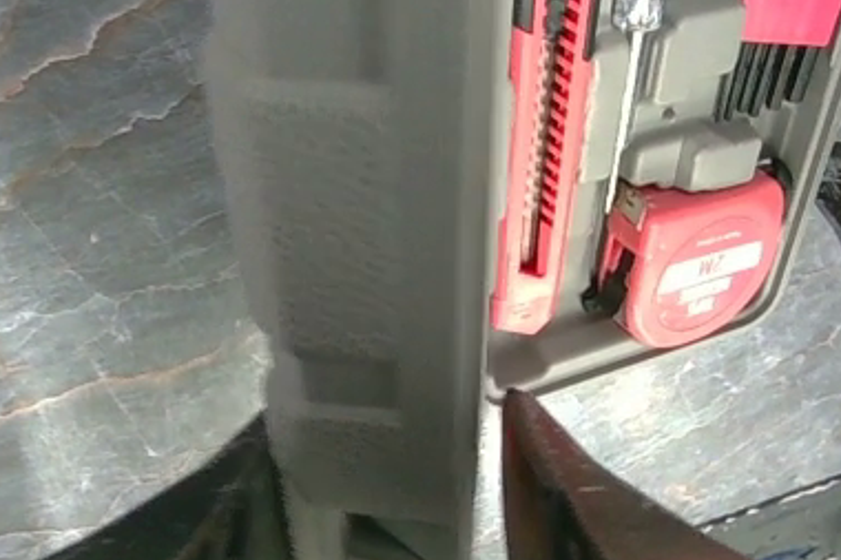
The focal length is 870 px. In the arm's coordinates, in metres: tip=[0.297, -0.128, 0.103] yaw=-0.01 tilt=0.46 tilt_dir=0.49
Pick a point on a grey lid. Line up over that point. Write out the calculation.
Grey lid: pixel (357, 98)
Going straight down, the gripper lands at: (256, 170)
Error right in the image ≈ -0.015 m (as if seen from straight overhead; perspective puts the point's pixel right of the landing spot)
Error up in the image ≈ 0.072 m
Image right, in the arm's axes = (cos(yaw), sin(yaw)) = (cos(-0.01), sin(-0.01)) = (1.000, -0.010)
Image up, in the arm's axes = (-sin(yaw), cos(yaw)) = (0.010, 1.000)
Move = error right × image right + error up × image up = -0.015 × (1.000, -0.010) + 0.072 × (0.010, 1.000) = (-0.014, 0.072) m
Goal = tip + move = (0.297, -0.128) + (-0.014, 0.072) = (0.283, -0.056) m
Length of the move = √((-0.014)² + 0.072²) = 0.073 m
Lined up before the move (within 0.02 m)? 0.073 ≥ 0.02, so no
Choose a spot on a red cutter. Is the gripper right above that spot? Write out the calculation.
Red cutter: pixel (545, 98)
Going straight down, the gripper lands at: (256, 170)
Error right in the image ≈ 0.071 m
Error up in the image ≈ 0.015 m
Image right, in the arm's axes = (cos(yaw), sin(yaw)) = (cos(-0.01), sin(-0.01)) = (1.000, -0.010)
Image up, in the arm's axes = (-sin(yaw), cos(yaw)) = (0.010, 1.000)
Move = error right × image right + error up × image up = 0.071 × (1.000, -0.010) + 0.015 × (0.010, 1.000) = (0.071, 0.014) m
Goal = tip + move = (0.297, -0.128) + (0.071, 0.014) = (0.368, -0.114) m
Length of the move = √(0.071² + 0.014²) = 0.072 m
Lined up (within 0.02 m)? 0.072 ≥ 0.02, so no
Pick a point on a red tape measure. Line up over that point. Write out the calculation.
Red tape measure: pixel (700, 257)
Going straight down, the gripper lands at: (256, 170)
Error right in the image ≈ 0.127 m
Error up in the image ≈ -0.045 m
Image right, in the arm's axes = (cos(yaw), sin(yaw)) = (cos(-0.01), sin(-0.01)) = (1.000, -0.010)
Image up, in the arm's axes = (-sin(yaw), cos(yaw)) = (0.010, 1.000)
Move = error right × image right + error up × image up = 0.127 × (1.000, -0.010) + (-0.045) × (0.010, 1.000) = (0.127, -0.046) m
Goal = tip + move = (0.297, -0.128) + (0.127, -0.046) = (0.424, -0.174) m
Length of the move = √(0.127² + (-0.046)²) = 0.135 m
Lined up before the move (within 0.02 m)? 0.135 ≥ 0.02, so no
